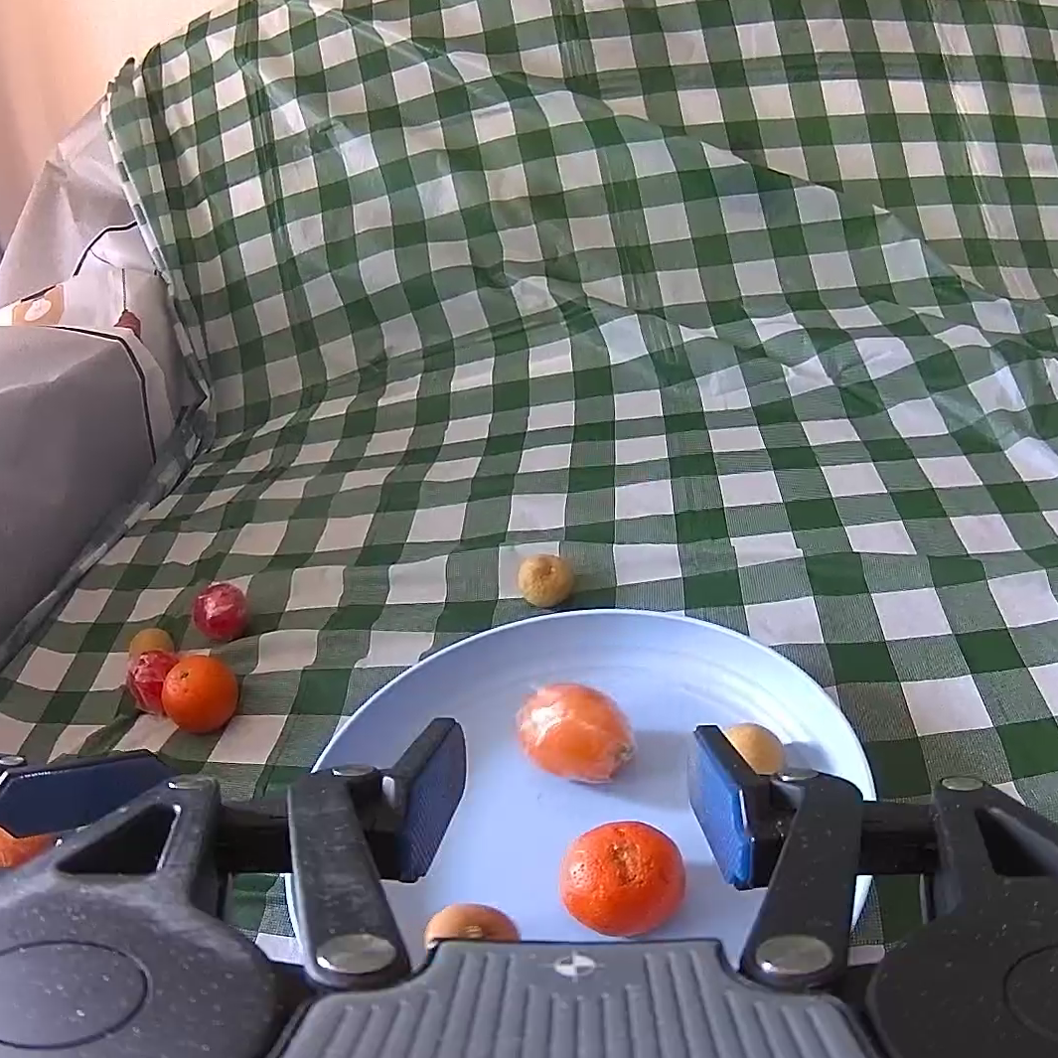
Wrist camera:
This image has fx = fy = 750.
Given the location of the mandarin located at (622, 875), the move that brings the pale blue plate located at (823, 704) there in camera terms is 2.9 inches to the left, 1.7 inches down and 1.7 inches back.
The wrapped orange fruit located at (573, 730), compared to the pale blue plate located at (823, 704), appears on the left side in the image.
